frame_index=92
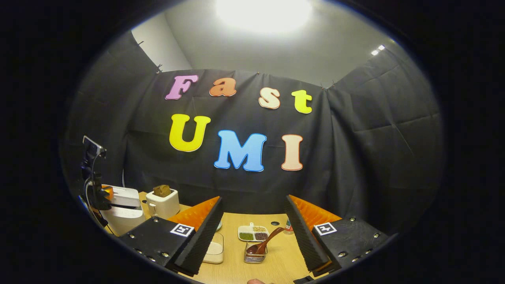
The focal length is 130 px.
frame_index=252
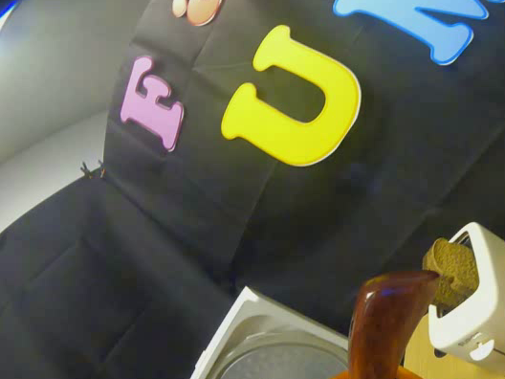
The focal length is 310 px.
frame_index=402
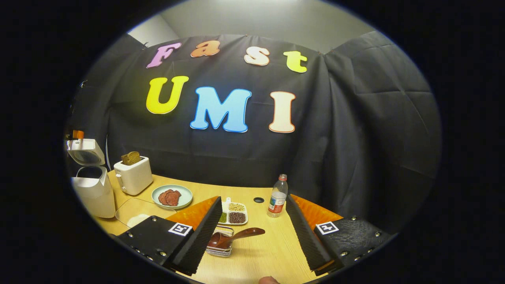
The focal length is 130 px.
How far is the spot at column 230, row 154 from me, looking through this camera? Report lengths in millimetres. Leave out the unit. 745
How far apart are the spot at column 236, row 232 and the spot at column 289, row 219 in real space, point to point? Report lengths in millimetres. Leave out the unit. 223
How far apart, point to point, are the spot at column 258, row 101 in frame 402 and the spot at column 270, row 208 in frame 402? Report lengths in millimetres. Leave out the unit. 670
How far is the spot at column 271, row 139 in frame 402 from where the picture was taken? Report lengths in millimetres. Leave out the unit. 770
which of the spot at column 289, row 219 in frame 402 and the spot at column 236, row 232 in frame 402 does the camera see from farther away spot at column 289, row 219 in frame 402
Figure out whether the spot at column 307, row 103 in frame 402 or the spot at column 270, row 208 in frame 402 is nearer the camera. spot at column 270, row 208 in frame 402
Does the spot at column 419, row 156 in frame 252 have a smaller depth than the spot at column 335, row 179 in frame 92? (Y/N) Y
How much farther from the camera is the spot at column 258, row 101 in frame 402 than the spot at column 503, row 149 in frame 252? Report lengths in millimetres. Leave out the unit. 303
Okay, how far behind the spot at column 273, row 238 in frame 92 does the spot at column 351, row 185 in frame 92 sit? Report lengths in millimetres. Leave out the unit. 152
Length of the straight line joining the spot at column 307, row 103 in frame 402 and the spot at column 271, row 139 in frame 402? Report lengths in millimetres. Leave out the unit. 393
